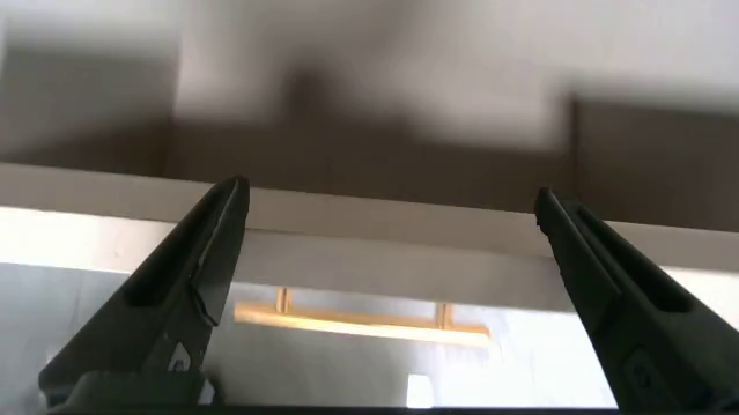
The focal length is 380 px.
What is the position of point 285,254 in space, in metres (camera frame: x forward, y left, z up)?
(0.124, 0.028, -0.015)

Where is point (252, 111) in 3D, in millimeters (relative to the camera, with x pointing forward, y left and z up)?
(286, 89, 73)

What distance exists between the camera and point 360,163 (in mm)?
293

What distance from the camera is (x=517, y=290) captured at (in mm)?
120

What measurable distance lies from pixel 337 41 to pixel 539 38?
0.522 feet

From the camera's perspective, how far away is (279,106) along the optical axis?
0.29 m

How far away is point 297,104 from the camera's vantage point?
0.961ft

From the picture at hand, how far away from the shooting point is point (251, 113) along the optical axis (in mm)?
286

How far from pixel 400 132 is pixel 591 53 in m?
0.16

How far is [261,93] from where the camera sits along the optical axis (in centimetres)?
29.0

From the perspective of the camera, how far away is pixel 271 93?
29.1cm

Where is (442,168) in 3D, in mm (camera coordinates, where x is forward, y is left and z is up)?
(293, -56, 31)

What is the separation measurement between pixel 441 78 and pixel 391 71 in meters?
0.04

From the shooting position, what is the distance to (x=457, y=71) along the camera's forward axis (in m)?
0.30

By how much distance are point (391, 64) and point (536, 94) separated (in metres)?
0.12

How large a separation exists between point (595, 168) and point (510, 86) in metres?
0.09

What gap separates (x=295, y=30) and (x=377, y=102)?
0.09m

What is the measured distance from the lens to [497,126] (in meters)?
0.30
